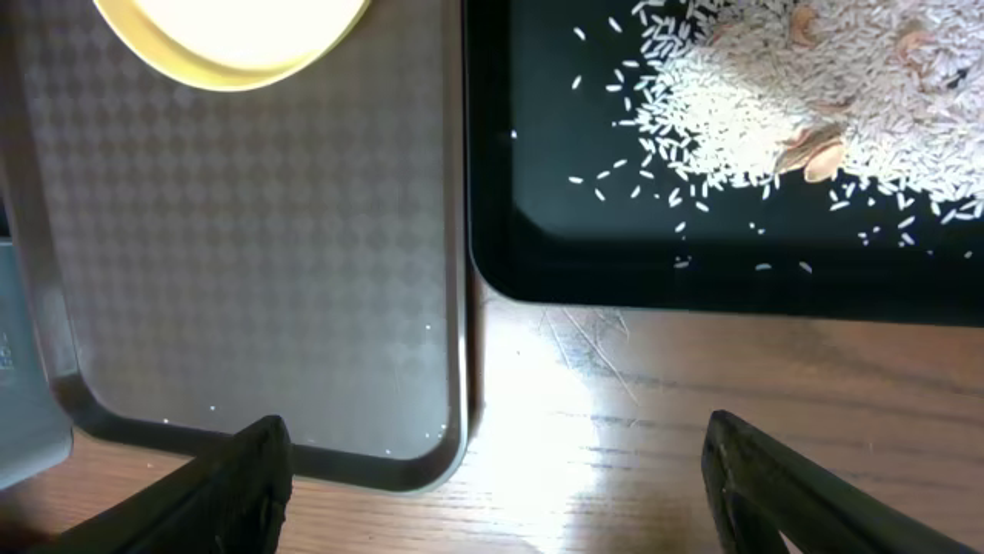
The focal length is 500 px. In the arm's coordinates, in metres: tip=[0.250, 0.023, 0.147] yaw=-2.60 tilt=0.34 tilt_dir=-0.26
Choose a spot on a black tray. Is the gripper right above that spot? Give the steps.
Black tray: at (575, 248)
Where the gripper would land: (557, 306)
Offset right in the image ~ 0.005 m
Offset up in the image ~ 0.019 m
Image right, in the arm's axes = (cos(yaw), sin(yaw)) = (cos(-2.60), sin(-2.60)) = (-0.857, -0.516)
Image up, in the arm's axes = (-sin(yaw), cos(yaw)) = (0.516, -0.857)
Move = offset right * image right + offset up * image up = 0.005 * (-0.857, -0.516) + 0.019 * (0.516, -0.857) = (0.006, -0.019) m
Goal = tip + move = (0.250, 0.023) + (0.006, -0.019) = (0.256, 0.004) m
Length of the move = sqrt(0.006**2 + (-0.019)**2) = 0.01992 m
Lined up (within 0.02 m)? 0.01992 < 0.02, so yes
